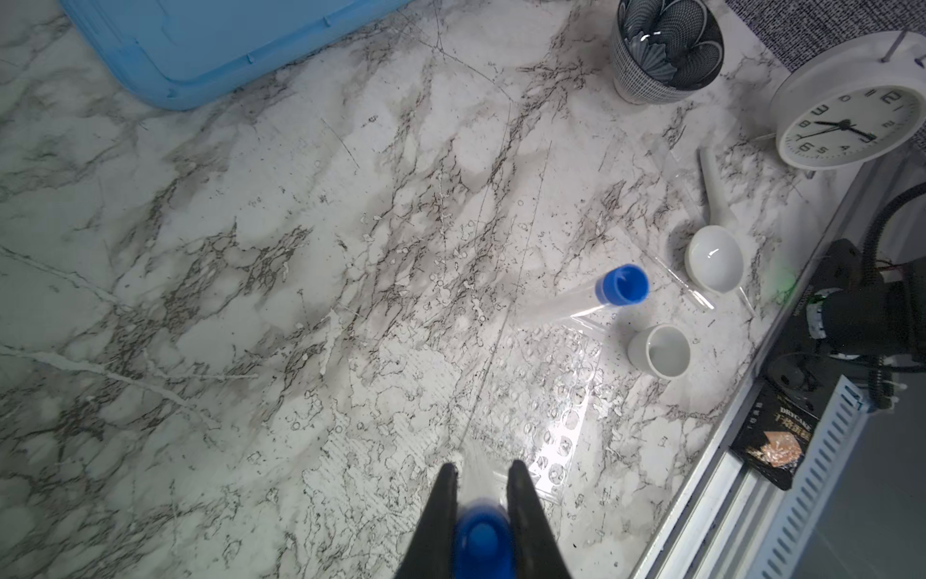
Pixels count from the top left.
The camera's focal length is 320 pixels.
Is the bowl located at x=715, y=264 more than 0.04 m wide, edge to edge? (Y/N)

Y

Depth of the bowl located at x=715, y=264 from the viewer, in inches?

12.7 in

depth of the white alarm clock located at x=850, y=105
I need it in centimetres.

30.7 cm

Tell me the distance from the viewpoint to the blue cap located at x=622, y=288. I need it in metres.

0.133 m

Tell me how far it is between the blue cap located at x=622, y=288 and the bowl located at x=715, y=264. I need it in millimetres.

260 mm

